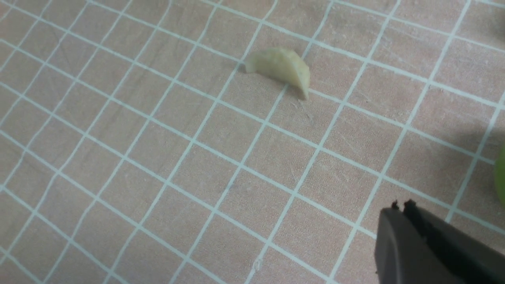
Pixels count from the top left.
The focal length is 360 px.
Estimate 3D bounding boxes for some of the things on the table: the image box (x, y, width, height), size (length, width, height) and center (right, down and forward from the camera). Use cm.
pale yellow wedge: [245, 47, 65, 54]; [6.2, 2.4, 3.0]; [2.2, -5.9, 28.4] cm

